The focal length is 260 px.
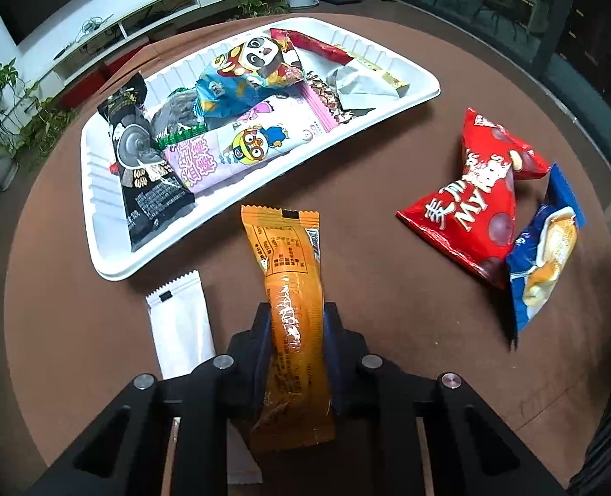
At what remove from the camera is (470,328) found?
12.7 cm

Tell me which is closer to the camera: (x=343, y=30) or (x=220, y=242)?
(x=220, y=242)

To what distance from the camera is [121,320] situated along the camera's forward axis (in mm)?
132

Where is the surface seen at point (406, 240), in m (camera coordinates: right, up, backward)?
(0.060, 0.004, -0.149)

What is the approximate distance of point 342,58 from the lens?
160 millimetres

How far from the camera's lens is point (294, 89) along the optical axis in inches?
6.21

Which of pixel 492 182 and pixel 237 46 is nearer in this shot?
pixel 492 182

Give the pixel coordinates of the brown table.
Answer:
[390, 355]

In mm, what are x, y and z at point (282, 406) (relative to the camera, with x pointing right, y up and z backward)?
(-8, -62, -89)

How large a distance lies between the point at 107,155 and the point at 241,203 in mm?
144

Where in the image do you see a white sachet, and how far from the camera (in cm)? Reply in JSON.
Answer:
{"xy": [181, 326], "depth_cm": 12.0}

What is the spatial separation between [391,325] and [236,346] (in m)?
0.08

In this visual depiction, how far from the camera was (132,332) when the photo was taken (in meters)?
0.13

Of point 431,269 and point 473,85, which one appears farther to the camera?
point 473,85

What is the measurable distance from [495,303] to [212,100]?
0.776 feet

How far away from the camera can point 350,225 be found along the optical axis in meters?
0.15

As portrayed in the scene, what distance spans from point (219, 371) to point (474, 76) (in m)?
0.37

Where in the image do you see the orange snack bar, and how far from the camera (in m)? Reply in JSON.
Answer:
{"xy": [292, 308], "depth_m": 0.101}

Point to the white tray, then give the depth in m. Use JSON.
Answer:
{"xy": [109, 245], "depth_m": 0.126}

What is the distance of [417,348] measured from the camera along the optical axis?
12.5 cm

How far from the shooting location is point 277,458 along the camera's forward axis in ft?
0.34
